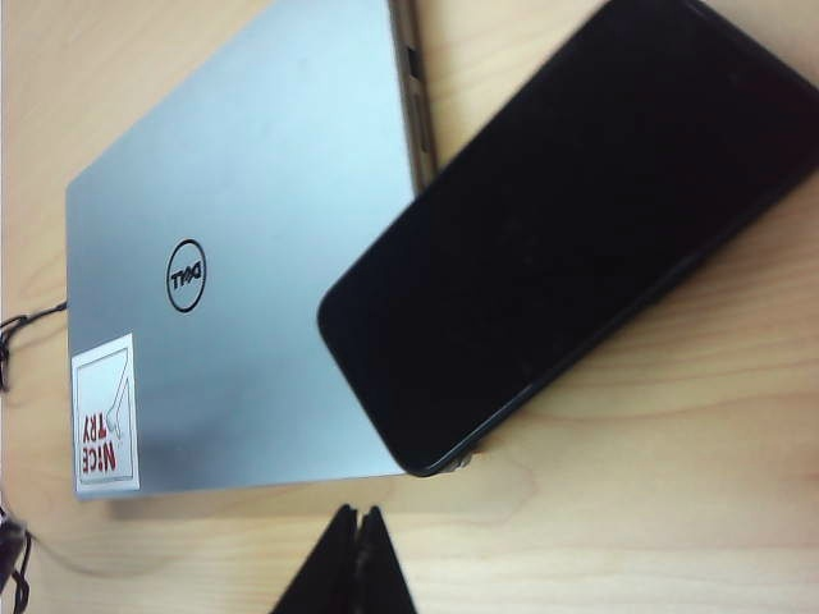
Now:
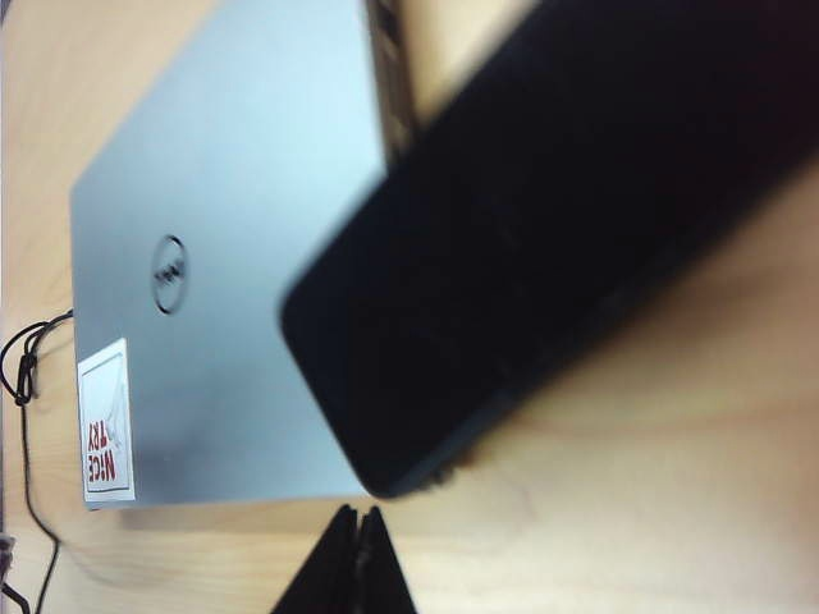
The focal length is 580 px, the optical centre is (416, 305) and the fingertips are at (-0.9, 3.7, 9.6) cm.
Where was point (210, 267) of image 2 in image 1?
[230, 272]
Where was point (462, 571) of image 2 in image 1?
[472, 540]
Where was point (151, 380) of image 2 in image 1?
[160, 375]
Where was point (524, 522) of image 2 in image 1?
[527, 497]
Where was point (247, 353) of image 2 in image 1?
[270, 350]
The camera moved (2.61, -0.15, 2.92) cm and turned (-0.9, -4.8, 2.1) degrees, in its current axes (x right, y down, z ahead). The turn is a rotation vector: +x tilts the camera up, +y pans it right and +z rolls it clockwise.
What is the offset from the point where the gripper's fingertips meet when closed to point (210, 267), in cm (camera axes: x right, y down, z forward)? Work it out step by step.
In image 1: (230, 272)
Lens distortion: small
Without the rotation = (230, 272) rotated by (0.9, 4.8, -2.1) degrees = (281, 270)
Disparity in x = 281 - 210 = 71 px
Pixels from centre = 281 - 416 = -135 px
Depth = (focal length * move right - pixels from centre * move ahead) / disparity = (580 * 2.61 - (-135) * 2.92) / 71 = (1513.8 - (-394.2)) / 71 = 1908 / 71 = 26.9 cm
Right of the camera = (x - centre x) * depth / focal length = (210 - 416) * 26.9 / 580 = -9.6 cm
Down from the camera = (y - centre y) * depth / focal length = (267 - 305) * 26.9 / 580 = -1.8 cm
Offset = (right, down, depth) - fingertips = (-9.6, -1.8, 26.9) - (-0.9, 3.7, 9.6) = (-8.7, -5.5, 17.3) cm
If I closed now, would that point be between the fingertips? no
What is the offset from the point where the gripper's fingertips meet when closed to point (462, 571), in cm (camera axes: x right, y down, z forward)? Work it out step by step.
In image 1: (472, 540)
Lens distortion: small
Without the rotation = (472, 540) rotated by (0.9, 4.8, -2.1) degrees = (530, 529)
Disparity in x = 530 - 462 = 68 px
Pixels from centre = 530 - 416 = 114 px
Depth = (focal length * move right - pixels from centre * move ahead) / disparity = (580 * 2.61 - 114 * 2.92) / 68 = (1513.8 - 332.88) / 68 = 1180.92 / 68 = 17.4 cm
Right of the camera = (x - centre x) * depth / focal length = (462 - 416) * 17.4 / 580 = 1.4 cm
Down from the camera = (y - centre y) * depth / focal length = (571 - 305) * 17.4 / 580 = 8.0 cm
Offset = (right, down, depth) - fingertips = (1.4, 8.0, 17.4) - (-0.9, 3.7, 9.6) = (2.3, 4.3, 7.8) cm
If I closed now, would that point be between the fingertips? no
